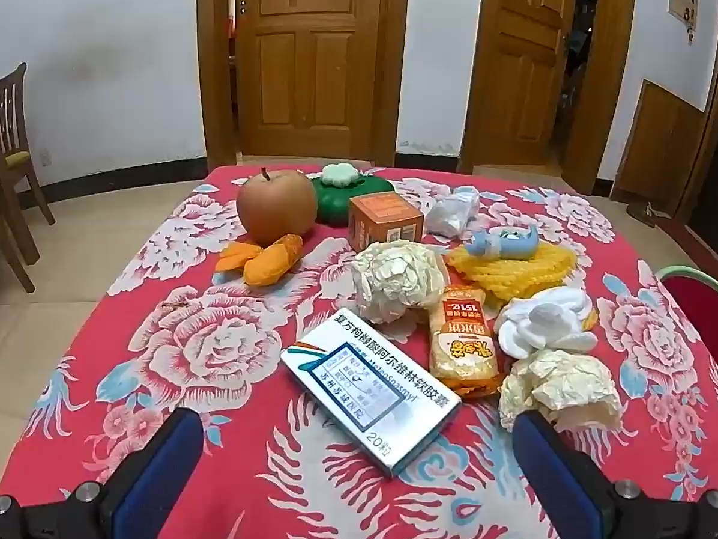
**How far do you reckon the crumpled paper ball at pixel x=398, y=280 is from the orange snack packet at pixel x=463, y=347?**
5.4 cm

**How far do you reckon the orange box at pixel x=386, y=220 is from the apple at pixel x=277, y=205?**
8.8 cm

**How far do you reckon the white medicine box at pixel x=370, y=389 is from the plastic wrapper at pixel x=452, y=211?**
21.6 cm

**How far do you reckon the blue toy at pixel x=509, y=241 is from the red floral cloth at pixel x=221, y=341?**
22.1 cm

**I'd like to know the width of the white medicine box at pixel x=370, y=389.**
5.0 cm

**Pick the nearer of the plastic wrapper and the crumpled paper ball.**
the crumpled paper ball

